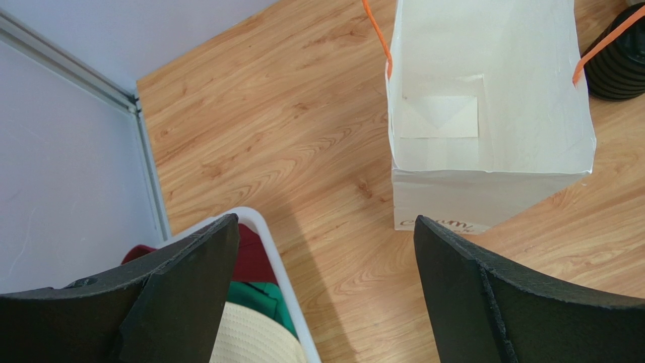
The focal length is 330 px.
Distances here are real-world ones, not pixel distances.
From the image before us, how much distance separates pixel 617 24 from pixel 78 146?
76.9 cm

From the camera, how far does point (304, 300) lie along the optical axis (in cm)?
46.6

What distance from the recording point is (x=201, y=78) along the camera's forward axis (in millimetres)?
626

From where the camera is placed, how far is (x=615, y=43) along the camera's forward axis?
1.240ft

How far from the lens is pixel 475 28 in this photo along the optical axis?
0.359 m

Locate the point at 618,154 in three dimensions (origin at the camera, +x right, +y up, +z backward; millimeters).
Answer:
(378, 39, -420)

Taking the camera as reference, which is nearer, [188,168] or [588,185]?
[588,185]

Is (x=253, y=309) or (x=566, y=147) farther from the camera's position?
(x=253, y=309)

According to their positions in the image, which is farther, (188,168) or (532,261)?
(188,168)

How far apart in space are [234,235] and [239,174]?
1.389 feet

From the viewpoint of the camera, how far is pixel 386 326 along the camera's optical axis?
0.431 metres

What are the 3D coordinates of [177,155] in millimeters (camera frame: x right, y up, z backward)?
(-270, 53, -590)

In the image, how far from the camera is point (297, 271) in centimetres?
48.0

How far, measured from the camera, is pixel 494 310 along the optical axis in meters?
0.078

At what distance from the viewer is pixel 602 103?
0.441 metres

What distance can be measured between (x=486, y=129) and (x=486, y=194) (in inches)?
10.81

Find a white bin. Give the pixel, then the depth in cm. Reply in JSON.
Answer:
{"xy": [274, 249], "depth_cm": 38.8}
